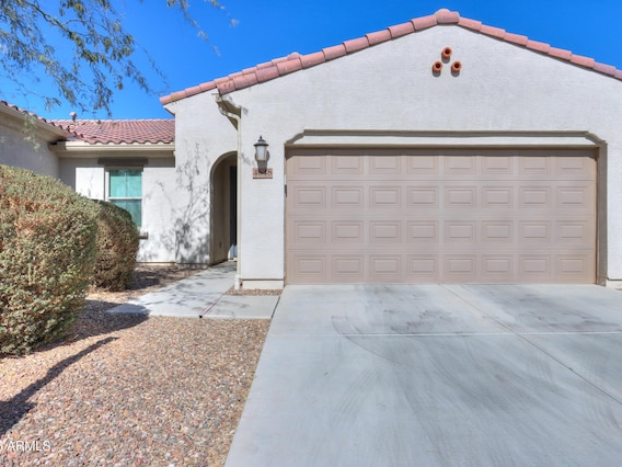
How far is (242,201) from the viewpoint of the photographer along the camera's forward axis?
7077mm

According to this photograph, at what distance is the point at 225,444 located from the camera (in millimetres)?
2481

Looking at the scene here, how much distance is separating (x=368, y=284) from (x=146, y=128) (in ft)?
34.4

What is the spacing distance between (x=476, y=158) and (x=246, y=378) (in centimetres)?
597

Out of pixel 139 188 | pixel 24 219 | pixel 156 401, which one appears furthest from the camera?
pixel 139 188

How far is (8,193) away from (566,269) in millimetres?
8481

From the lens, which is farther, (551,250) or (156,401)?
(551,250)

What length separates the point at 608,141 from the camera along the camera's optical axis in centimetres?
691

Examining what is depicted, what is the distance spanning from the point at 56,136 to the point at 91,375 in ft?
32.5

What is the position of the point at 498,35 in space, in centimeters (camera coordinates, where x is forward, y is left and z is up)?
(685, -335, 352)

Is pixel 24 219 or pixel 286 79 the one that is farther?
pixel 286 79

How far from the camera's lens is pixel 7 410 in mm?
2779

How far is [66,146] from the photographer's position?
11127 mm

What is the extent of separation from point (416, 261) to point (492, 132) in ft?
8.97

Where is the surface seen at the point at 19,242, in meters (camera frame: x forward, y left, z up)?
(3.57, 2.60, -0.08)

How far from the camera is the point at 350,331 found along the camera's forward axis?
4608mm

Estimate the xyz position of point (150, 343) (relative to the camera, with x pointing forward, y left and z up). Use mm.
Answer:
(4216, 1705, -1172)

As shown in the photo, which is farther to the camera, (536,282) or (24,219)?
(536,282)

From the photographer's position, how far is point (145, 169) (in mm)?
11279

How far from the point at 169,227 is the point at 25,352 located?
7701 mm

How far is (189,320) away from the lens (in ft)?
17.2

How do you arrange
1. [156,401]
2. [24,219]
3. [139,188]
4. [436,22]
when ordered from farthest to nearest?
1. [139,188]
2. [436,22]
3. [24,219]
4. [156,401]

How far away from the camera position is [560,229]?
7.21m
